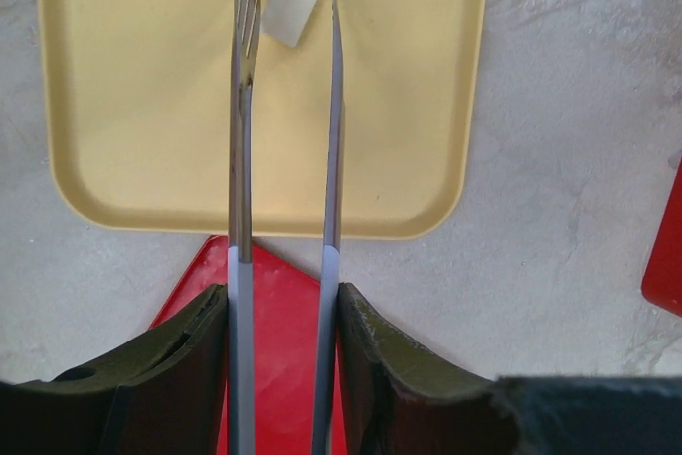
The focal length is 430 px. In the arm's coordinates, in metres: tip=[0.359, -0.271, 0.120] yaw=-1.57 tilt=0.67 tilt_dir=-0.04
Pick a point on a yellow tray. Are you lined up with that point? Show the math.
Yellow tray: pixel (137, 34)
Where the gripper would land if lowered straight down: (285, 238)
Error right in the picture: about -0.077 m
Error up in the picture: about 0.108 m
Picture right, in the arm's axes = (cos(yaw), sin(yaw)) = (cos(-1.57), sin(-1.57)) = (0.001, -1.000)
Picture up, in the arm's axes = (-sin(yaw), cos(yaw)) = (1.000, 0.001)
Move = error right * picture right + error up * picture up = -0.077 * (0.001, -1.000) + 0.108 * (1.000, 0.001) = (0.108, 0.077) m
Goal = tip + move = (0.359, -0.271) + (0.108, 0.077) = (0.467, -0.194) m
Distance to move = sqrt(0.108^2 + 0.077^2) = 0.133 m
Lined up (within 0.02 m)? 0.133 >= 0.02, so no
